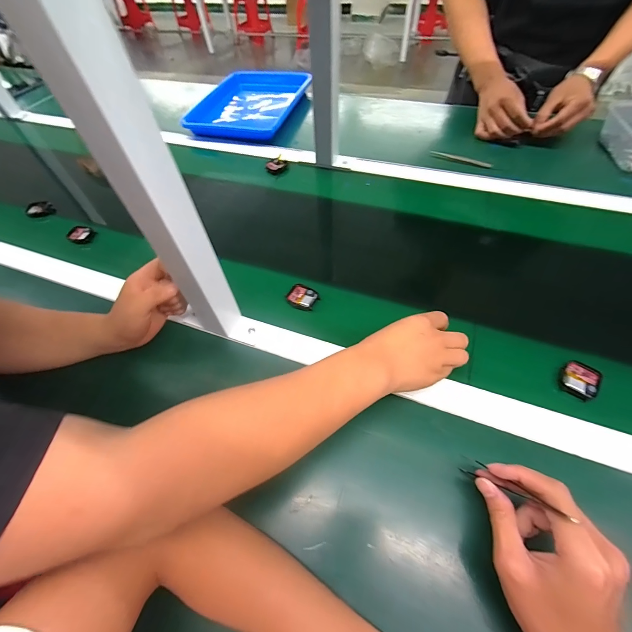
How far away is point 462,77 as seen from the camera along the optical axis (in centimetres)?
81.4

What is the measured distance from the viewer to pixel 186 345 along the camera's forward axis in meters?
0.443

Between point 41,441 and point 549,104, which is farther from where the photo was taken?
point 549,104

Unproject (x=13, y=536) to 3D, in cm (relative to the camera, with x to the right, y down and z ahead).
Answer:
(-15.3, 11.1, 14.9)

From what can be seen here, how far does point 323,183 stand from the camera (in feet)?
2.235

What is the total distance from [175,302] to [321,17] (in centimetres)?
47.9

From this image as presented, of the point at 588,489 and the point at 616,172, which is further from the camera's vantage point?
the point at 616,172

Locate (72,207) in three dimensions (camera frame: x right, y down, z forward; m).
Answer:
(-0.856, -0.378, 1.073)

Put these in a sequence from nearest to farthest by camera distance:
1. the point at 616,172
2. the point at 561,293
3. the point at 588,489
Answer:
the point at 588,489 < the point at 616,172 < the point at 561,293

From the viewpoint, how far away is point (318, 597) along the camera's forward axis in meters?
0.247

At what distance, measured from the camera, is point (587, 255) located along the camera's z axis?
4.251 feet

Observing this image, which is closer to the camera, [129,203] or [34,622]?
[34,622]

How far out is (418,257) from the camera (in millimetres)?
980

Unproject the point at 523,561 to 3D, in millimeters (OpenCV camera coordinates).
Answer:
(160, 190, 238)

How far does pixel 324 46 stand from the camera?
19.91 inches

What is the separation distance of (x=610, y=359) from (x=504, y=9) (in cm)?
135.5

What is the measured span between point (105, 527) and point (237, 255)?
0.603 meters

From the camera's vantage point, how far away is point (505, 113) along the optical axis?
0.640 metres

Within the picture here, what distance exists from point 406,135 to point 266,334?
607 mm

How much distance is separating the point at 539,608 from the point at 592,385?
0.826 ft

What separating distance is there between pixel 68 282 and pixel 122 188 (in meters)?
0.338

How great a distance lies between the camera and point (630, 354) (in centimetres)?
128.0

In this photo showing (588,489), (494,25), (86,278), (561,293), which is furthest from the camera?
(561,293)
